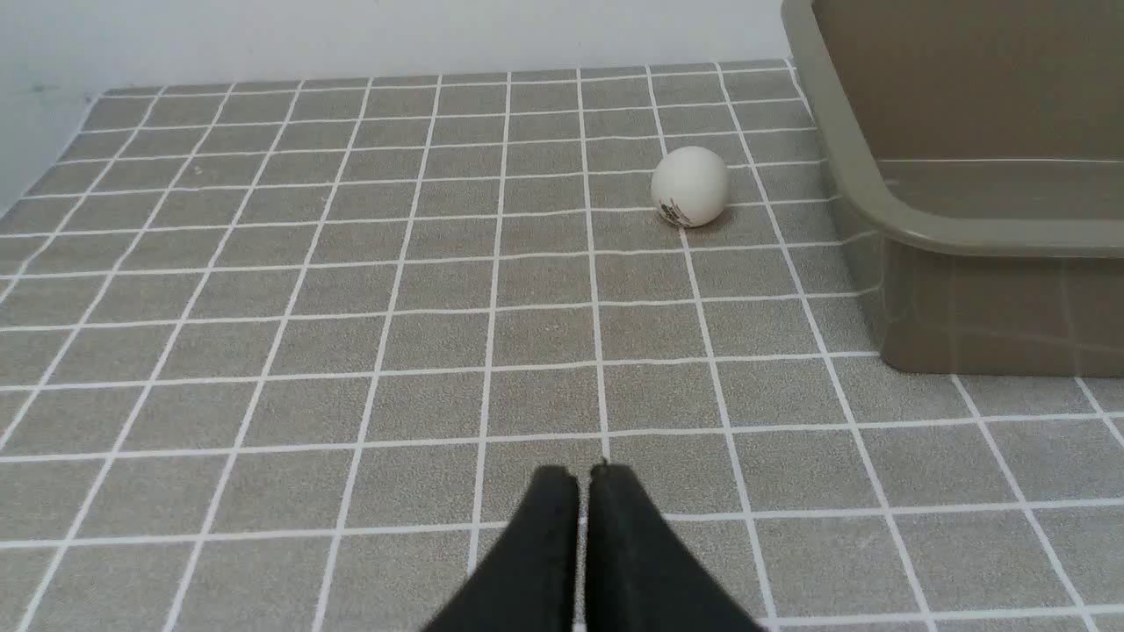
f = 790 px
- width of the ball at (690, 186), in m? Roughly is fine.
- 0.04 m
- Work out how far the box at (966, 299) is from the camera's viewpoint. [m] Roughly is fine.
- 0.28 m
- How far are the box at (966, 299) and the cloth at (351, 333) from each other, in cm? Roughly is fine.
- 25 cm
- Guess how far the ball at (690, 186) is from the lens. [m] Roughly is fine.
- 0.40 m
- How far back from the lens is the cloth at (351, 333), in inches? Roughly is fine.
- 14 in
